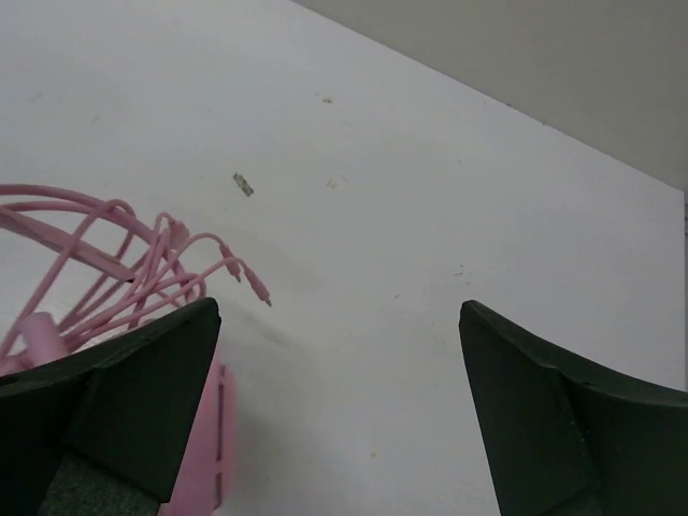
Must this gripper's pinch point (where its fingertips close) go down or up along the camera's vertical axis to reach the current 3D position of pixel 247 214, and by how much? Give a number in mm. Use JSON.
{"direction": "up", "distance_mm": 62}

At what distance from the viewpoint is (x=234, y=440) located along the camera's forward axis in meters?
0.356

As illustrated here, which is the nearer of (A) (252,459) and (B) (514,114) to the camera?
(A) (252,459)

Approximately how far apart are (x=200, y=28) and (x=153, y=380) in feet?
1.859

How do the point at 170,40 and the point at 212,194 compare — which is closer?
the point at 212,194

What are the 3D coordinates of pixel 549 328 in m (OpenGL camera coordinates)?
(0.221, -0.083, -0.473)

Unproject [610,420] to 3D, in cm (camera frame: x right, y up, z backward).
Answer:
(3.8, -2.4, -6.2)

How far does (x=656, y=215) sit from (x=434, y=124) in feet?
1.117

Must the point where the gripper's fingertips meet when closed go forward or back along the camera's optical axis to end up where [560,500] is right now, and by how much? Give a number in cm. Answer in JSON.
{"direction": "back", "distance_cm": 7.1}

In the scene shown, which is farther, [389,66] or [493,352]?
[389,66]

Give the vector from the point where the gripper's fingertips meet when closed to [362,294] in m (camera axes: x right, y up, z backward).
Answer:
(0.016, -0.021, -0.291)

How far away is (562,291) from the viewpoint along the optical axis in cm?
49.7

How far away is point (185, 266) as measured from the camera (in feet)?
1.347

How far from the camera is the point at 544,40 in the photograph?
51.3cm

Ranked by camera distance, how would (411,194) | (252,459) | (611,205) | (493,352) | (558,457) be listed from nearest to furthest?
1. (558,457)
2. (493,352)
3. (252,459)
4. (411,194)
5. (611,205)

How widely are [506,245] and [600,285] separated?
0.421 feet

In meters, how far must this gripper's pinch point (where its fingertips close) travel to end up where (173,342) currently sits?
0.056

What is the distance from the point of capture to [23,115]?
437 mm

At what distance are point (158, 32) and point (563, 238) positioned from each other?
57.3cm

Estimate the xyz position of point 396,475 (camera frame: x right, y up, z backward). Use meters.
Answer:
(0.038, -0.197, -0.374)

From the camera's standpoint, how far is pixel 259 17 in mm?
573

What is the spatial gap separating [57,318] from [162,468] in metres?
0.333

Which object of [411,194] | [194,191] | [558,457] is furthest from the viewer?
[411,194]

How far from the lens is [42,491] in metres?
0.069

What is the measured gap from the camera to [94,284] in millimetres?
383

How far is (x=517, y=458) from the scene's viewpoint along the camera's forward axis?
0.097m

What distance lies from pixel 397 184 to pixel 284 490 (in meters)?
0.342
